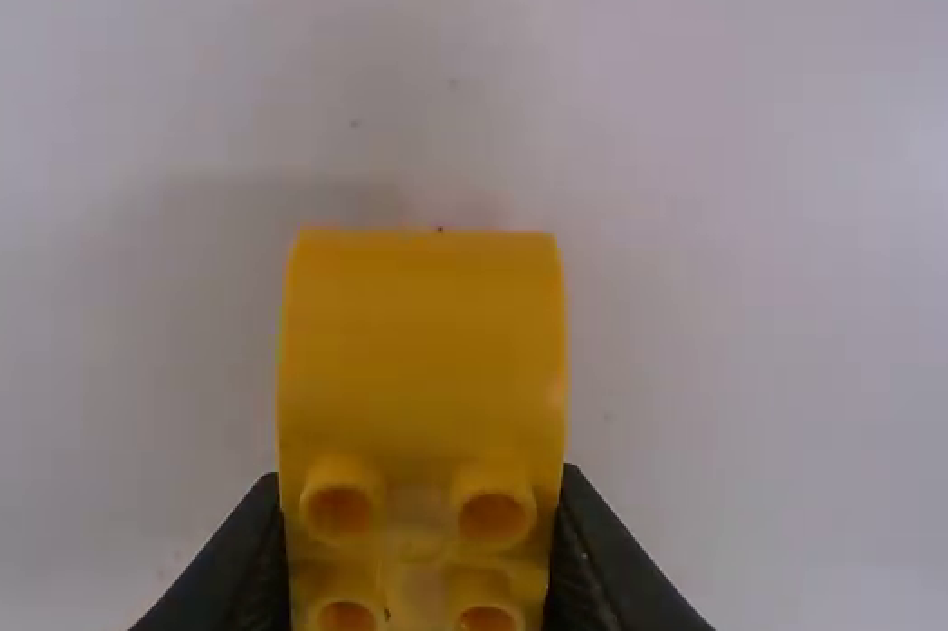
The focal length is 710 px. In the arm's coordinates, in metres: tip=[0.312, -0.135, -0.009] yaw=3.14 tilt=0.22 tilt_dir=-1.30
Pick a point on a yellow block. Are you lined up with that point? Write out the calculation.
Yellow block: pixel (422, 339)
Where the gripper would land: (417, 510)
Error right in the image ~ 0.001 m
Error up in the image ~ 0.029 m
Image right, in the arm's axes = (cos(yaw), sin(yaw)) = (cos(3.14), sin(3.14)) = (-1.000, 0.002)
Image up, in the arm's axes = (-sin(yaw), cos(yaw)) = (-0.002, -1.000)
Move = error right * image right + error up * image up = 0.001 * (-1.000, 0.002) + 0.029 * (-0.002, -1.000) = (-0.001, -0.029) m
Target = tip + move = (0.312, -0.135) + (-0.001, -0.029) = (0.311, -0.164) m
Distance to move = sqrt((-0.001)**2 + (-0.029)**2) = 0.029 m
Lined up (within 0.02 m)? 0.029 >= 0.02, so no
